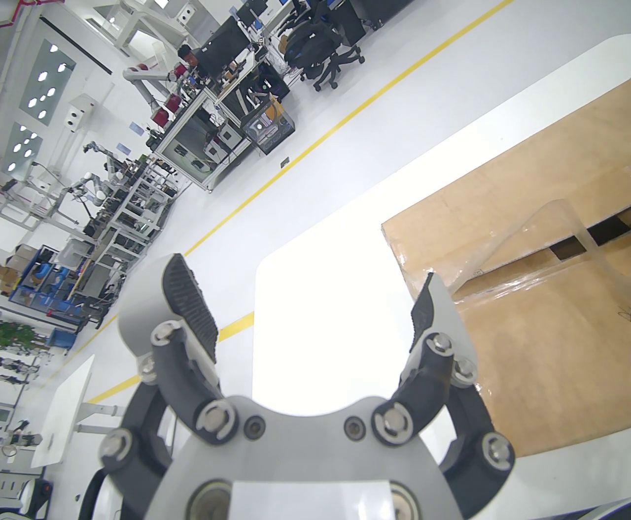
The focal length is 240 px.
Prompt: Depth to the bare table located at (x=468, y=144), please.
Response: 0.46m

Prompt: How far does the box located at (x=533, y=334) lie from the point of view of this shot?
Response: 0.17m

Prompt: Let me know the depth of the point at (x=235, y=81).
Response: 2.54m

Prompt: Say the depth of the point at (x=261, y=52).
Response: 3.69m

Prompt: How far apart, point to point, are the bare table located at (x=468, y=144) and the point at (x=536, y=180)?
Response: 0.32m

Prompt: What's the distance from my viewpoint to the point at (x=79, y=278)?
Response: 4.03m

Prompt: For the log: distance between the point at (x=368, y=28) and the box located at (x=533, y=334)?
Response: 4.11m

